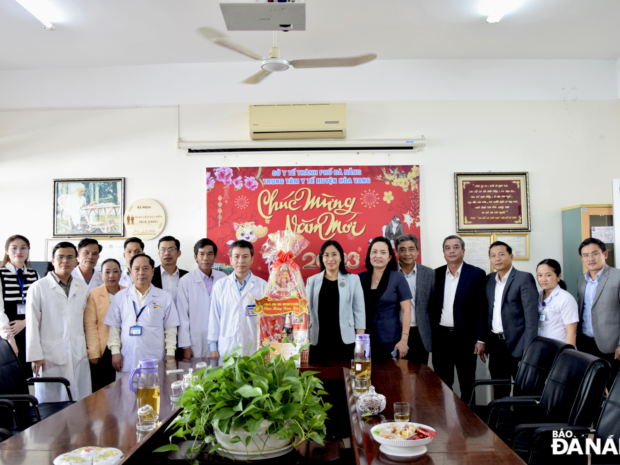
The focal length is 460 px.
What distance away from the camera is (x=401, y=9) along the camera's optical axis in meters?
3.59

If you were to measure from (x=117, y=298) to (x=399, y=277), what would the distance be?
205 cm

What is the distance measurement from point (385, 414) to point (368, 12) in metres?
3.05

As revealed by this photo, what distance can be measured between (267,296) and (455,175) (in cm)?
254

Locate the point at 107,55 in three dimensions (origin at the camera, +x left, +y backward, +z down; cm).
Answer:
(192, -440, -169)

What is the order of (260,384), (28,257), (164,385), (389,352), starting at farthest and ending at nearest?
1. (28,257)
2. (389,352)
3. (164,385)
4. (260,384)

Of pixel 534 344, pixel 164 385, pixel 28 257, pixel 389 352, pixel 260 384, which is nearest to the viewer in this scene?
pixel 260 384

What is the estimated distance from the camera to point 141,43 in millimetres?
4161

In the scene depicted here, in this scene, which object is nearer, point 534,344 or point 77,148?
point 534,344

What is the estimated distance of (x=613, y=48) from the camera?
4.29m

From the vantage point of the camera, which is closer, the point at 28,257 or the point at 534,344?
the point at 534,344

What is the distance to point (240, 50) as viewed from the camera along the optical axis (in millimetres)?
2737

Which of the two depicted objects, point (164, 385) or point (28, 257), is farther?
point (28, 257)

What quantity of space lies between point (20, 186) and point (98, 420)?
3.69 metres

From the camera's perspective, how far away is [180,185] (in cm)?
455

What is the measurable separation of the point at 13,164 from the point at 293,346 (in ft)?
12.5

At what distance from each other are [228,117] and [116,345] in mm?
2417

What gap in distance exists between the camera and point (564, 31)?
397 cm

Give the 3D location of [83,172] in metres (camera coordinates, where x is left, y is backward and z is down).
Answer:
(2.26, -4.62, -0.60)

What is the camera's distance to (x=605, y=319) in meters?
3.45

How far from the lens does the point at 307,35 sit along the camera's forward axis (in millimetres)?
3983

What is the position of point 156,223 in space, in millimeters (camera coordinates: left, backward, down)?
(1497, -4504, -85)

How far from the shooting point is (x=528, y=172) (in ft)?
14.6
